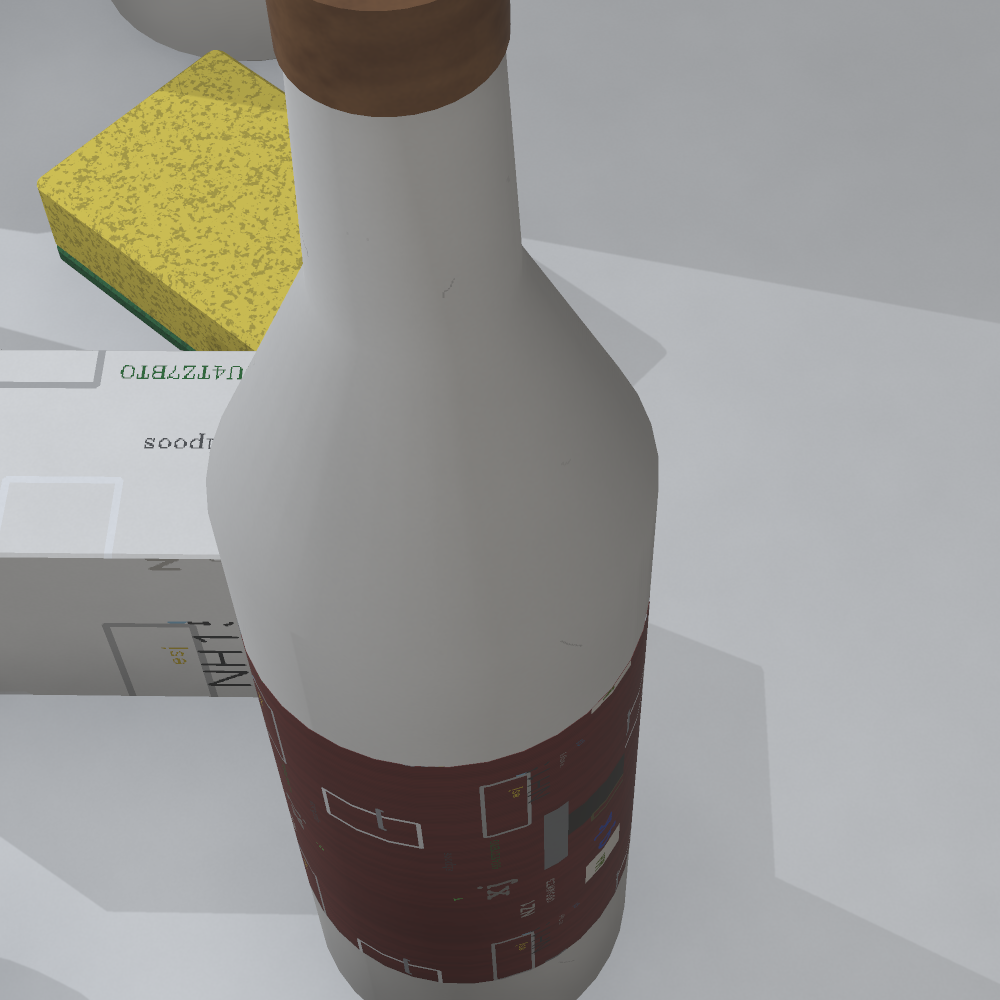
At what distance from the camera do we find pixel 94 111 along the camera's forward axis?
0.63 m

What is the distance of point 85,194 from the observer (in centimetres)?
56.5

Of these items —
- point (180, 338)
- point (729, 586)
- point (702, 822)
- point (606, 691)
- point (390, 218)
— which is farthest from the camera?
point (180, 338)

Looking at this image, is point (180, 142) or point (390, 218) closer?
point (390, 218)

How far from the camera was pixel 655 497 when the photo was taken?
0.32 metres

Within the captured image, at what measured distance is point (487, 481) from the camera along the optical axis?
0.29 metres

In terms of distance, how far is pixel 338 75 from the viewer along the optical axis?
232mm

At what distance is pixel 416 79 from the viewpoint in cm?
23.2

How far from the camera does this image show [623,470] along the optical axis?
1.020 ft

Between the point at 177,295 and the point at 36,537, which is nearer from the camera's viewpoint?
the point at 36,537

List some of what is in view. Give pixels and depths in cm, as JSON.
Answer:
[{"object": "bottle", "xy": [437, 529], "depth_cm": 29.1}]

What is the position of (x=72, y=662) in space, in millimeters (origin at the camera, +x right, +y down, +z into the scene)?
(-109, 42, 498)

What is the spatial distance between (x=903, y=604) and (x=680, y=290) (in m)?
0.12

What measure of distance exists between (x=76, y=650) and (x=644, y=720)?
14.7 centimetres

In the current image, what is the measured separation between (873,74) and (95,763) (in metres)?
0.33

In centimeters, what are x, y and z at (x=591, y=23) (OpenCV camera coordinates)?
(3.0, -15.9, 64.8)

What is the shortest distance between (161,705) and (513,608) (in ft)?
0.76

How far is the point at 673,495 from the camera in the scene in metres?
0.55
